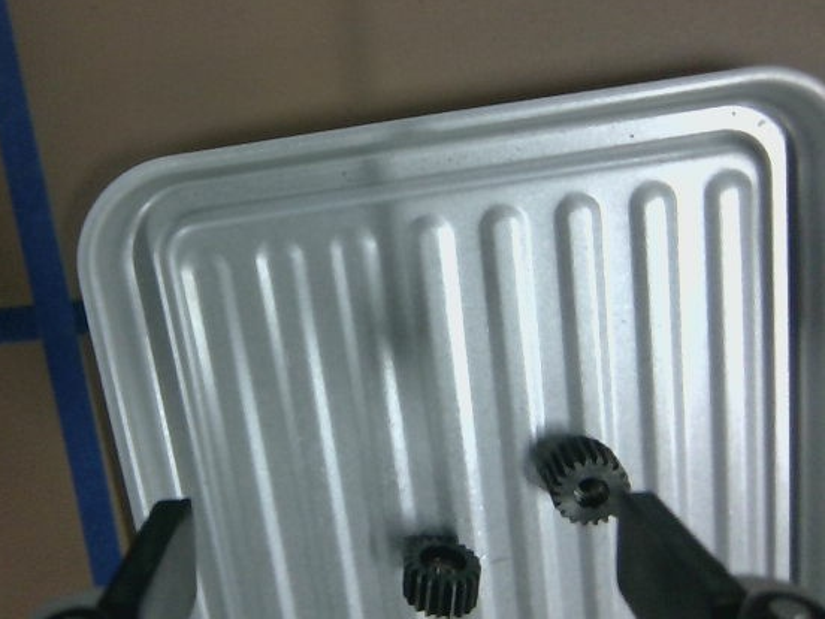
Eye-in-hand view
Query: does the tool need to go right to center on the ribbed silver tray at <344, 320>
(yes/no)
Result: no
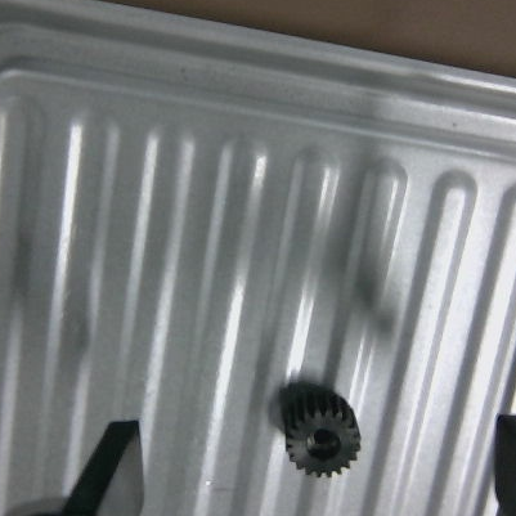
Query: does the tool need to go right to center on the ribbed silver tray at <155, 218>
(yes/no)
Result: no
